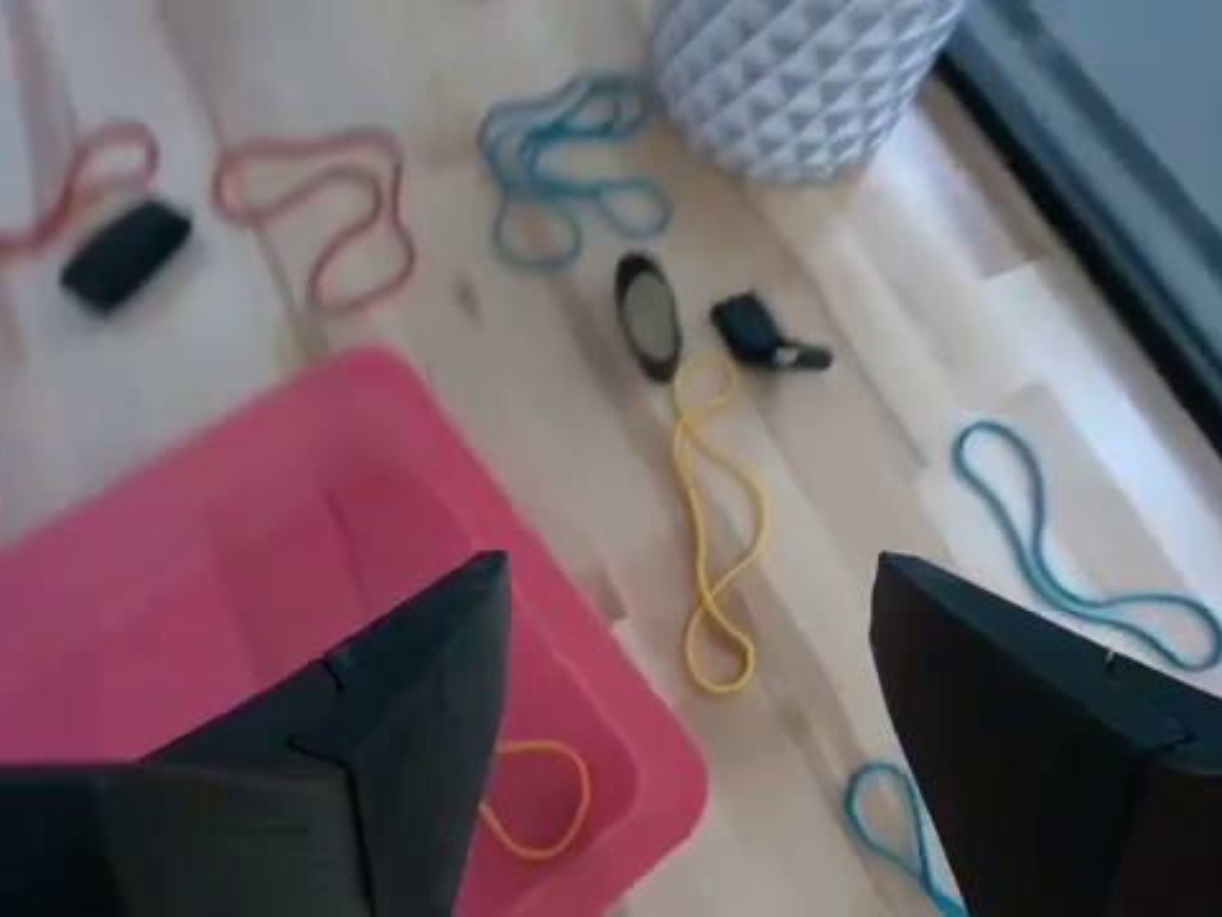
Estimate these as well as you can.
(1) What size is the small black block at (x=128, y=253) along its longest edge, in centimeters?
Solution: Roughly 5.4 centimeters at its longest.
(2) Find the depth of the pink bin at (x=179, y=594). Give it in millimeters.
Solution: About 303 millimeters from the camera.
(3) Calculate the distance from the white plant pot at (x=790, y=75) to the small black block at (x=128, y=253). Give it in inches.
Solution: Close to 11.0 inches.
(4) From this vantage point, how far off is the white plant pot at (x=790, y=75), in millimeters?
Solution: Depth: 337 millimeters.
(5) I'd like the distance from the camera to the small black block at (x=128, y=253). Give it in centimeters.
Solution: I'd estimate 33.3 centimeters.
